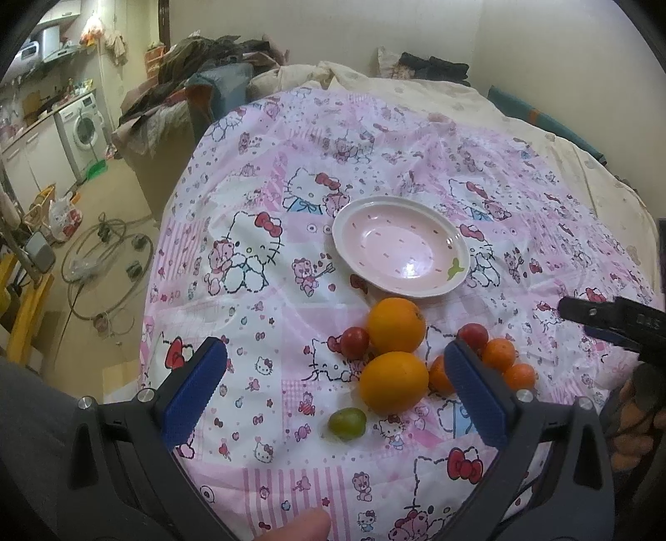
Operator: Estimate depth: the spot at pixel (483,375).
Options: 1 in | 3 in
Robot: 3 in
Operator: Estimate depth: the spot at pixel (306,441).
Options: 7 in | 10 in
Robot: 7 in
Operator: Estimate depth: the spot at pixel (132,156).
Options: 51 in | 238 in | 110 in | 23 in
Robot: 23 in
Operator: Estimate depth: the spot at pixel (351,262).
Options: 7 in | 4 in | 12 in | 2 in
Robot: 12 in
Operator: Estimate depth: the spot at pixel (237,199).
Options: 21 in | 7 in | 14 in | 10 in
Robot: 14 in
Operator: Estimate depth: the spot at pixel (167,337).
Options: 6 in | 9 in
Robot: 9 in
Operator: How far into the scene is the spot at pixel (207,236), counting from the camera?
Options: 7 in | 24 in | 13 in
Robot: 13 in
